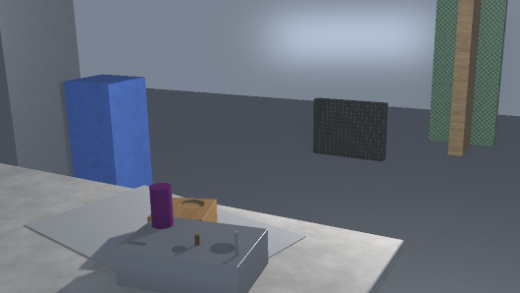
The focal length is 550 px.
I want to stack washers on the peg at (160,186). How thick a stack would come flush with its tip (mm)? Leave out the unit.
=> 67
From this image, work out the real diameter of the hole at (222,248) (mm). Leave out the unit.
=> 38
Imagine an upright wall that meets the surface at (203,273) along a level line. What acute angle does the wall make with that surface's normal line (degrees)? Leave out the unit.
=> 90
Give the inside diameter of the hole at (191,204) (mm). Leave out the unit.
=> 49
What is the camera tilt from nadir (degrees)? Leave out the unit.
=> 75
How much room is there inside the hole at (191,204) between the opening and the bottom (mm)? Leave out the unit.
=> 4
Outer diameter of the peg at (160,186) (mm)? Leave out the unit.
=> 36
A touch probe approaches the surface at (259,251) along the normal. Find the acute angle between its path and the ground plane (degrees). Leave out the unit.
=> 0
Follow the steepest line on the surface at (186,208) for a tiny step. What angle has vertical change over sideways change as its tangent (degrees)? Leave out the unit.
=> 5
